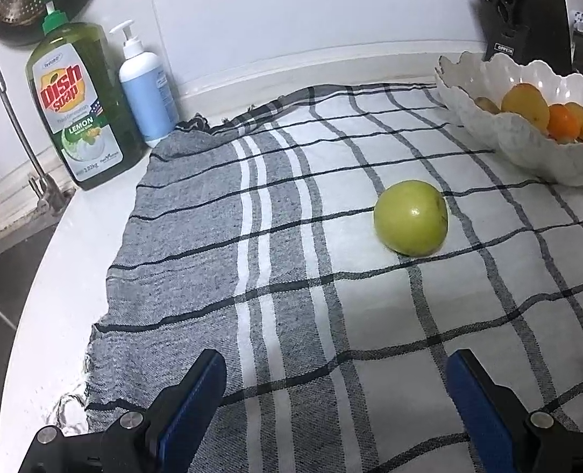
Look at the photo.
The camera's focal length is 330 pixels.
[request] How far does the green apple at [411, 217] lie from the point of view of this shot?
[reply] 18.3 centimeters.
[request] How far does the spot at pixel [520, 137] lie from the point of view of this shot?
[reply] 20.4 centimeters.
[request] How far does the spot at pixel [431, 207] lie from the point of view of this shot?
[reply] 18.3 centimeters.
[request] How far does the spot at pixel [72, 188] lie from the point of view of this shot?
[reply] 43.2 centimeters.
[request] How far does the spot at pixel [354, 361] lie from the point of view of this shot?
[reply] 16.3 centimeters.
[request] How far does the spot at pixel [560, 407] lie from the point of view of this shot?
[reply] 11.1 centimeters.
